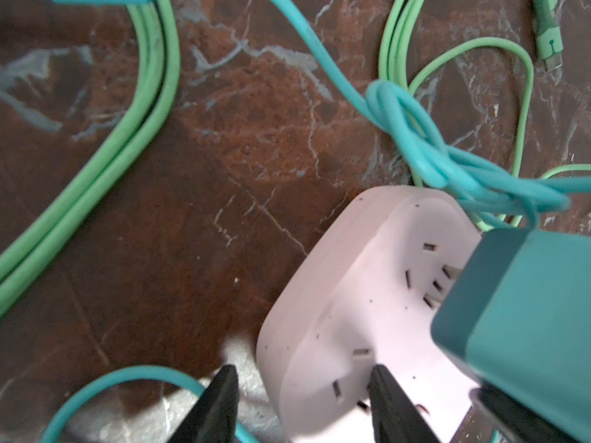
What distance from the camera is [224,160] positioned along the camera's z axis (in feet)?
0.317

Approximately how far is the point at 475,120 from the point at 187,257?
159mm

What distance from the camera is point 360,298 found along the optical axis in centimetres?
9.0

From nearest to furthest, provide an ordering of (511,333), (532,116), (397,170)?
(511,333) → (397,170) → (532,116)

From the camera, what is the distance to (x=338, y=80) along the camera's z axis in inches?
4.22

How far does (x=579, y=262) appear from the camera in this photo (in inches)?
2.44

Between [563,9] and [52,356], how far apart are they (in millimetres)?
307

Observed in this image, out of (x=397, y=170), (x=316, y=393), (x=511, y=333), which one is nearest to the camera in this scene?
(x=511, y=333)

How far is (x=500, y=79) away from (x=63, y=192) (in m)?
0.206

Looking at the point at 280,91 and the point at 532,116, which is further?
the point at 532,116

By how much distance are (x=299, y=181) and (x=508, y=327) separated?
77 millimetres

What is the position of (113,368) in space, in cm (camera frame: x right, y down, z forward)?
(-5.8, 4.4, 9.0)

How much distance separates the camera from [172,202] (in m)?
0.091

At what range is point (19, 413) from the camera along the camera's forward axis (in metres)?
0.081

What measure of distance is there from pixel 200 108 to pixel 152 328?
0.227 feet

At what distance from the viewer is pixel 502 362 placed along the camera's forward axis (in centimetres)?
6.2

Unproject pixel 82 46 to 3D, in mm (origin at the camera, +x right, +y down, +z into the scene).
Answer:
(-58, -45, 78)

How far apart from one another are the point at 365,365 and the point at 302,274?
36mm

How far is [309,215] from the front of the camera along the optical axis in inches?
4.44

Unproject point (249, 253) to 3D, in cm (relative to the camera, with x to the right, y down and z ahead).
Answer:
(-1.7, 1.1, 10.4)

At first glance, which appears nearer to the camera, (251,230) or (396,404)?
(396,404)

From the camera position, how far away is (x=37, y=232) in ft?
0.238

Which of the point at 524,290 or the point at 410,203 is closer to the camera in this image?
the point at 524,290
